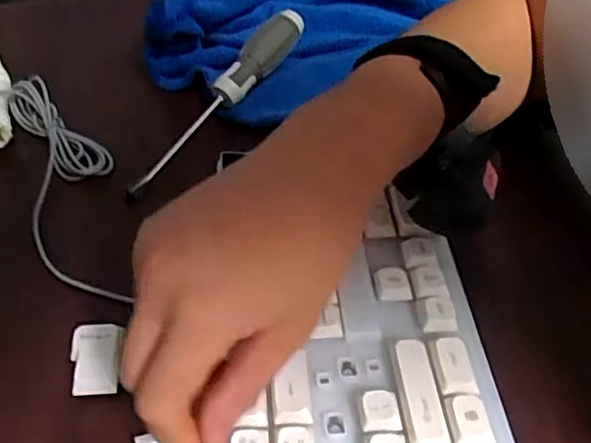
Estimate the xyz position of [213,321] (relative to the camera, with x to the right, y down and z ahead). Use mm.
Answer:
(-27, 33, 209)

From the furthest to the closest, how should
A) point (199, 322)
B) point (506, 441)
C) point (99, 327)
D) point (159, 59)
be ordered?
point (159, 59), point (99, 327), point (506, 441), point (199, 322)

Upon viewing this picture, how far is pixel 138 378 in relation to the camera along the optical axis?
21.9 centimetres

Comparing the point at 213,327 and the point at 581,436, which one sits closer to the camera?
the point at 213,327

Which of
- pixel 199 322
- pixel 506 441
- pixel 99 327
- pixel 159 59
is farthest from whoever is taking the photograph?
pixel 159 59

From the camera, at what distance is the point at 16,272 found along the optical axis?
14.39 inches

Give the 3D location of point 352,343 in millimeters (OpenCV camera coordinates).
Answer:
(26, 58, 307)

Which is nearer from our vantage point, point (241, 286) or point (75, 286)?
point (241, 286)

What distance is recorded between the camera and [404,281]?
325 mm

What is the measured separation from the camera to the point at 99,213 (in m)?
0.384

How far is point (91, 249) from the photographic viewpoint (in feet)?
1.193

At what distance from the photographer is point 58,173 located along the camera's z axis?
0.407 metres

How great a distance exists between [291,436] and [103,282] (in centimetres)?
14.4

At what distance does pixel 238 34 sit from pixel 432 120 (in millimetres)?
236

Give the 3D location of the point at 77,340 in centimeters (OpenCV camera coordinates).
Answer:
(-11.2, 6.1, 31.9)

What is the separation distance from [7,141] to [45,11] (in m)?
0.199

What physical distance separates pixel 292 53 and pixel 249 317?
0.275 meters

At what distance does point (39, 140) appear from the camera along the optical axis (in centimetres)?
43.5

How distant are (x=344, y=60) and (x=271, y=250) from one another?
0.825ft

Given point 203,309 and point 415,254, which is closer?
point 203,309

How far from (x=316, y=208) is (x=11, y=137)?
0.958ft

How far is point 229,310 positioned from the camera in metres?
0.211

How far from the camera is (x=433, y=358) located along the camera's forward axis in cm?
29.7
